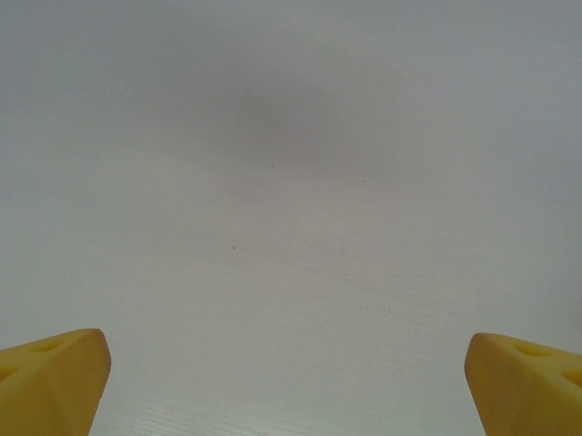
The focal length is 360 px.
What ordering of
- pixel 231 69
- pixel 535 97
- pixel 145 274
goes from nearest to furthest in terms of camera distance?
pixel 145 274 < pixel 231 69 < pixel 535 97

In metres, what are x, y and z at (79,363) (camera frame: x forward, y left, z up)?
(0.081, 0.048, -0.034)

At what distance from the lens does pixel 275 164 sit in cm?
26.2

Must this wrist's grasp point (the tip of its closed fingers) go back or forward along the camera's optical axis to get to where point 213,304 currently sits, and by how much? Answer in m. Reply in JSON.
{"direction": "forward", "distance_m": 0.148}

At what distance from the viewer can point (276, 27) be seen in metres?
0.277

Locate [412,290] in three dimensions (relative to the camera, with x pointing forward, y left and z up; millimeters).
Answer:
(261, -91, -53)

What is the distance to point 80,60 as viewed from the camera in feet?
0.829

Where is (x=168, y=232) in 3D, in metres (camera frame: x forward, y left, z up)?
(0.244, 0.082, -0.010)

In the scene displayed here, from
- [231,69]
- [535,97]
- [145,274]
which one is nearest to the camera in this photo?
[145,274]

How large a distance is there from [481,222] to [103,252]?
0.278 meters

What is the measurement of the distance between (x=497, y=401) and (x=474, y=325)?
206mm

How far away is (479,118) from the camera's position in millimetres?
291

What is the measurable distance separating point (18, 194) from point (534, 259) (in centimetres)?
37.9

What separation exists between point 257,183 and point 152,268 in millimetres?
93

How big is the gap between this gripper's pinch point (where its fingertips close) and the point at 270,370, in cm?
15.8

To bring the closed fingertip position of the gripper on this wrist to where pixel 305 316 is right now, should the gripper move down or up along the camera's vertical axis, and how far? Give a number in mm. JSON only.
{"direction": "down", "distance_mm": 34}

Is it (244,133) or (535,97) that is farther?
(535,97)

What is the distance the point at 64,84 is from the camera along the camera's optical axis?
24.9 cm

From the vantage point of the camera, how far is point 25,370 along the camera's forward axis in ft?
0.225

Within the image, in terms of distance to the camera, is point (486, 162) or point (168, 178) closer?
point (168, 178)

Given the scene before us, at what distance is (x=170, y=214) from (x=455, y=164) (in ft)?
0.723

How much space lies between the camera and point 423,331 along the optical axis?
0.257 meters

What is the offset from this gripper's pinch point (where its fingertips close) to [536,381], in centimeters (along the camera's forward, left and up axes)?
(-2.4, -4.7, 0.2)

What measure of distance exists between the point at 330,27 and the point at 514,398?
0.282m

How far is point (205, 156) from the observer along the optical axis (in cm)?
25.5

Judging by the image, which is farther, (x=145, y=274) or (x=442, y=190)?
(x=442, y=190)

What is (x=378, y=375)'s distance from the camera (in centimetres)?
24.4
